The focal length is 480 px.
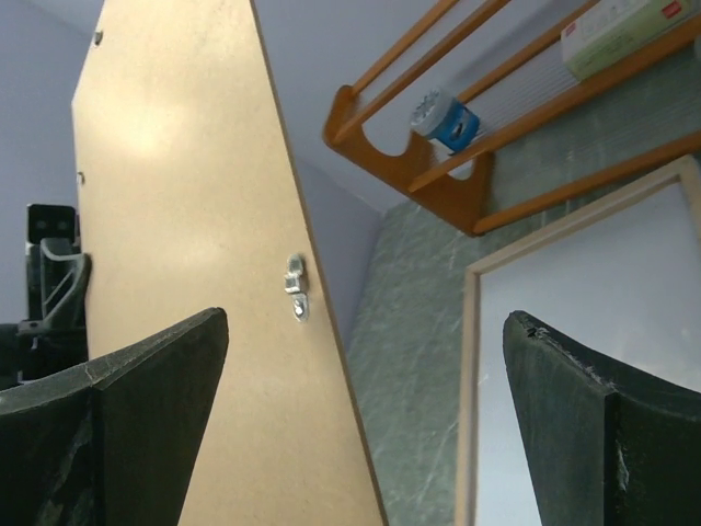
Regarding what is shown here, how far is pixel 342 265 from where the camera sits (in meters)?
1.052

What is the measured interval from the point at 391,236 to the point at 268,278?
0.872 m

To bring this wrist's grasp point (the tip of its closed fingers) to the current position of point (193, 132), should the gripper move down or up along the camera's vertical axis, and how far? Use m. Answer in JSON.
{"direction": "up", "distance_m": 0.081}

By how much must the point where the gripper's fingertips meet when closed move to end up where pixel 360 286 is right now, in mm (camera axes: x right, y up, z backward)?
(20, -34, -907)

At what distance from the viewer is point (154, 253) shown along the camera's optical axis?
0.276m

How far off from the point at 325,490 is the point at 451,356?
22.55 inches

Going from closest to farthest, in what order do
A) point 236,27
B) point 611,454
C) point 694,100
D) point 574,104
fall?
1. point 611,454
2. point 236,27
3. point 574,104
4. point 694,100

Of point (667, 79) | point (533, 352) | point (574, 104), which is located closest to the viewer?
point (533, 352)

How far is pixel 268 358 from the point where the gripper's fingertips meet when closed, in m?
0.049

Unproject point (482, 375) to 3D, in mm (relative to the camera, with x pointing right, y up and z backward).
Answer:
(177, -150, -624)

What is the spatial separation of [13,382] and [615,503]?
525mm

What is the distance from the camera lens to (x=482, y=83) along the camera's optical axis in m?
0.656

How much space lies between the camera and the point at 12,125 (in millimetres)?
794

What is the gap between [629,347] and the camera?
47.0cm

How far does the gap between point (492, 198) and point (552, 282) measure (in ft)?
0.774

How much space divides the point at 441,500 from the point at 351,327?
45.9 cm

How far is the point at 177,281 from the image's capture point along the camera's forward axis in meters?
0.247

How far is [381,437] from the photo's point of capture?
0.760 meters

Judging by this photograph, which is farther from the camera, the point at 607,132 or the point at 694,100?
the point at 607,132

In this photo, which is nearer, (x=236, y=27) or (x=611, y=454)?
(x=611, y=454)

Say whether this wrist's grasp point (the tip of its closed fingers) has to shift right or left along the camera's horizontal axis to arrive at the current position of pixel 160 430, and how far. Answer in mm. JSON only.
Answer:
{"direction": "left", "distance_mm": 47}

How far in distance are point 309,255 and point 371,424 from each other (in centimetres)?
69.6

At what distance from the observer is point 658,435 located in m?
0.063

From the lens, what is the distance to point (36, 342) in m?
0.443

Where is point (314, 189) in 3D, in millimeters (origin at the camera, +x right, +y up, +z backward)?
(-77, 164, -1063)

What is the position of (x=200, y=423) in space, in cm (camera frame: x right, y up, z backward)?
(-4.1, -4.4, -13.3)
